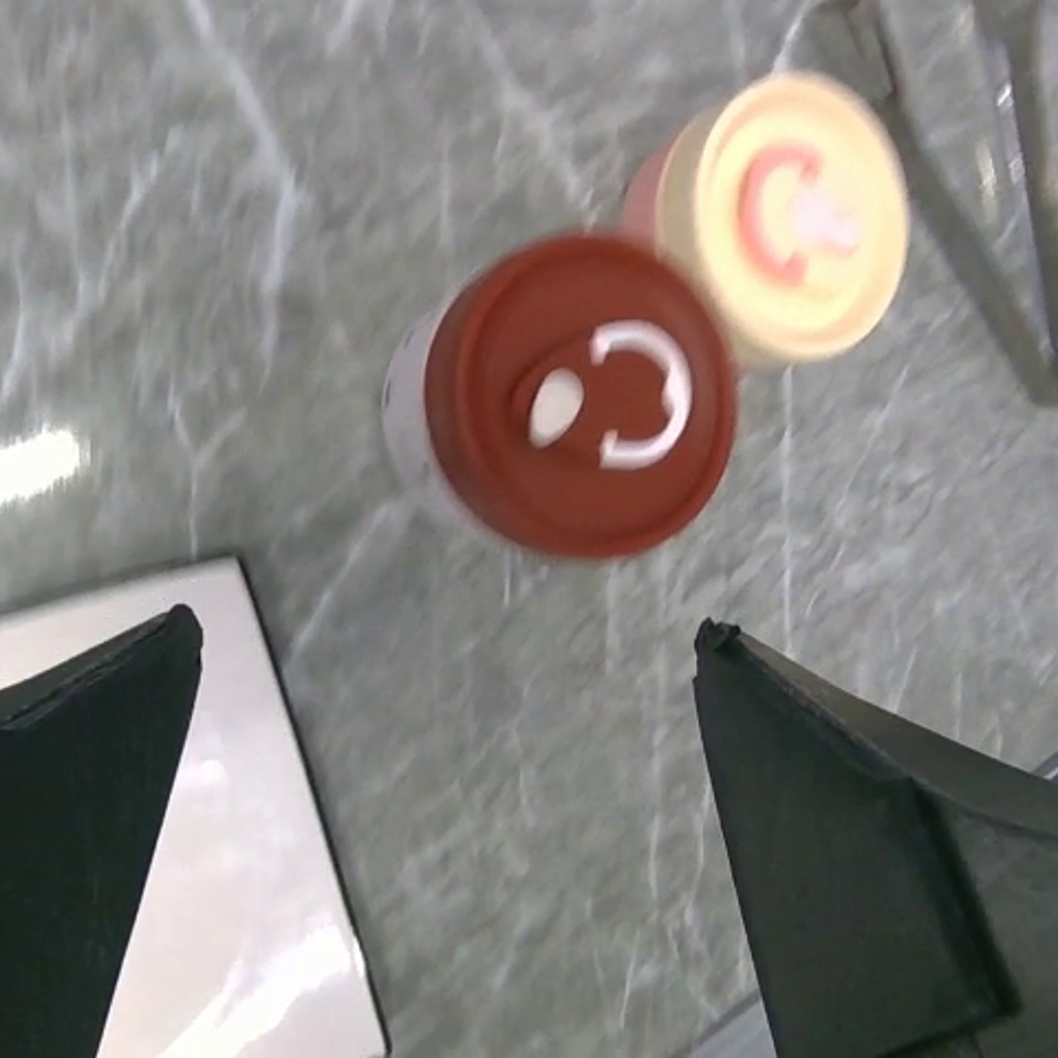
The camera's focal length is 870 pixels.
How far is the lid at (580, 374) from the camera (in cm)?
29.4
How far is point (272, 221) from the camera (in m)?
0.338
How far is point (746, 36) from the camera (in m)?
0.421
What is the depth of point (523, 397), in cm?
28.5
